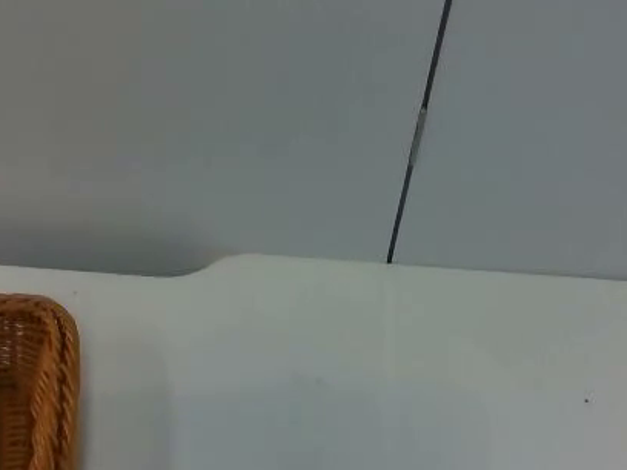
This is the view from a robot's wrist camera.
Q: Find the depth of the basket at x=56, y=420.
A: approximately 20.1 inches
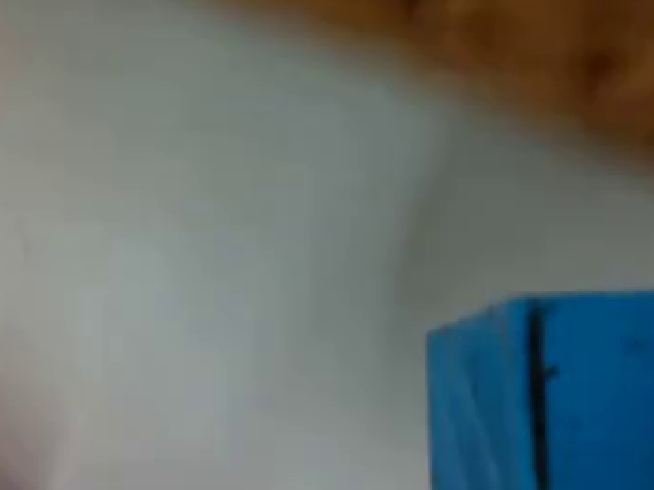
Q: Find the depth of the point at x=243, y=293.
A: approximately 7.6 inches
